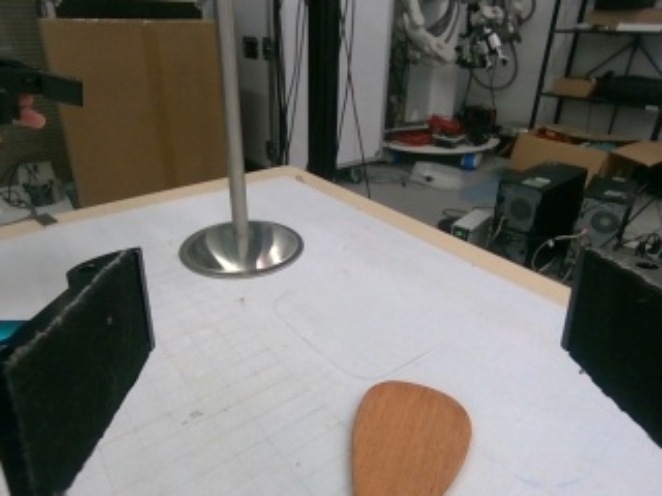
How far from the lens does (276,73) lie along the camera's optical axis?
2.084 m

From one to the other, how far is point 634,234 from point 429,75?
1.656 meters

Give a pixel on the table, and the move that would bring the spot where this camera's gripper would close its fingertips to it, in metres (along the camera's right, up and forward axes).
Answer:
(449, 311), offset (0.110, -0.054, 0.322)

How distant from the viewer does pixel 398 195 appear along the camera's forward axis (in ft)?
8.382

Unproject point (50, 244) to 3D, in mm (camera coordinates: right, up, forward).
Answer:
(-350, 4, 541)

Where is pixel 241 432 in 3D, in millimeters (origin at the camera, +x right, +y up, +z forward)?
(-61, -125, 301)

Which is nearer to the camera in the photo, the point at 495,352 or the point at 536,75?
the point at 495,352

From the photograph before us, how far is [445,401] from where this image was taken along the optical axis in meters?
0.323

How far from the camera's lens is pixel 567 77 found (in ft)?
9.901

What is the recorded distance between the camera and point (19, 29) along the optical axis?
2.033m

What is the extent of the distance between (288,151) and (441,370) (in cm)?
150.2

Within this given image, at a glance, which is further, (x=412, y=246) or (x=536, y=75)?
(x=536, y=75)

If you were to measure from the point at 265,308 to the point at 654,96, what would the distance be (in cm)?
293.2

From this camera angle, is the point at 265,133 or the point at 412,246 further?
the point at 265,133

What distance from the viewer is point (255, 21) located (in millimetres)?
2209

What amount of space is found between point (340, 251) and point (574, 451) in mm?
311

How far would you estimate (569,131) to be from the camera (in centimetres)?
278.4

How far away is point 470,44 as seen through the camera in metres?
2.912
